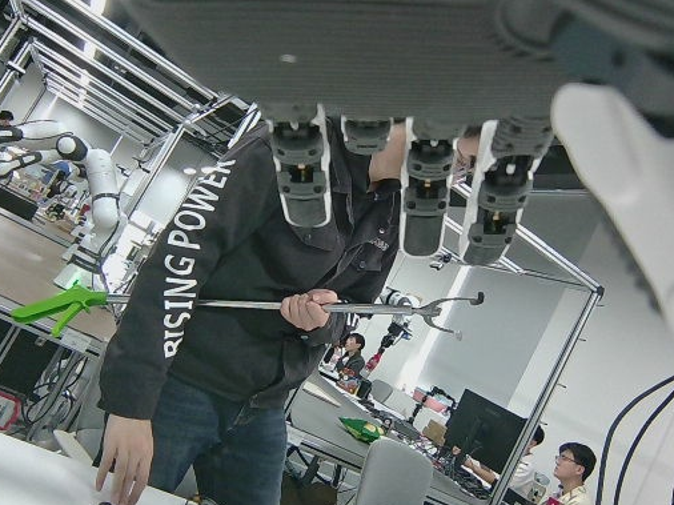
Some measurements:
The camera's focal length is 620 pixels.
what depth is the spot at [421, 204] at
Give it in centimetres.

24.8cm.

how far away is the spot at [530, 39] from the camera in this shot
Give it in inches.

3.3in.

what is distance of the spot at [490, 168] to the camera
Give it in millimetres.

196mm.

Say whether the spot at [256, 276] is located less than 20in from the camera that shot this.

Nope.

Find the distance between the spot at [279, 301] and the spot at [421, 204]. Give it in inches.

41.5in.

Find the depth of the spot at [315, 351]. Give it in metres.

1.372m.

